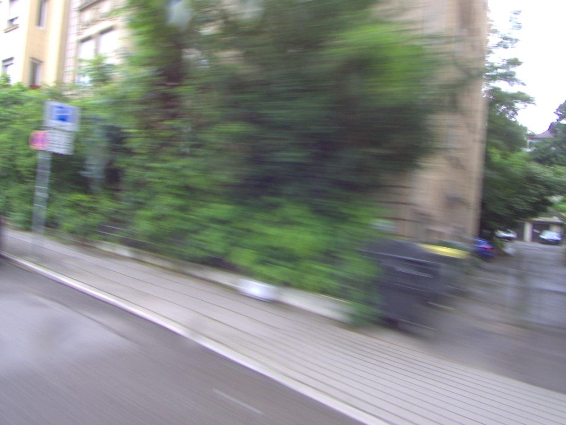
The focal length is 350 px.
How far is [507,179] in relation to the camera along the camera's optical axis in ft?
91.8

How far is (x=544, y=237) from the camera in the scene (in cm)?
4029

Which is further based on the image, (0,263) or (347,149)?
(0,263)

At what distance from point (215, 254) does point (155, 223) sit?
2.06 m

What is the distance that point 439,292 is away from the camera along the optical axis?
7.85m

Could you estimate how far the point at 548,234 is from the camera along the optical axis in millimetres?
39764

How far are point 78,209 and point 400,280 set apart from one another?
9884 millimetres

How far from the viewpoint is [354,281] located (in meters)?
5.97

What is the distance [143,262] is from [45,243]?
12.2 feet

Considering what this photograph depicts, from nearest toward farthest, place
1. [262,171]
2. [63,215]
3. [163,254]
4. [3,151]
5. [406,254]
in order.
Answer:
[406,254]
[262,171]
[163,254]
[63,215]
[3,151]

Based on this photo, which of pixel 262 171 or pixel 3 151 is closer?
pixel 262 171

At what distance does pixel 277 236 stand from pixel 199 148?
4052 mm

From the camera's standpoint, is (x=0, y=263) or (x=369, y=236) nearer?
(x=369, y=236)

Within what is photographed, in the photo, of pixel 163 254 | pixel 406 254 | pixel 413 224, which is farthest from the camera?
pixel 163 254

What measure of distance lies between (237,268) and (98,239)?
4.97m

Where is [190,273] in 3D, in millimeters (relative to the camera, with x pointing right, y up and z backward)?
(-2068, -1321, -7645)

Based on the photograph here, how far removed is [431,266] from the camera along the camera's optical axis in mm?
5418

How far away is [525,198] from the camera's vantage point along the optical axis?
91.9 ft

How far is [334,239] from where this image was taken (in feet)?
19.0

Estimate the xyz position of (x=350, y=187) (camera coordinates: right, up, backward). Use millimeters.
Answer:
(1266, 447, -6692)

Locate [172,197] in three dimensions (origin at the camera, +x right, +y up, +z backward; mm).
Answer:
(-2759, 357, -8586)

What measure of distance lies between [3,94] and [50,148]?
9.51m

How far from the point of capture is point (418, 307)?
18.1 ft
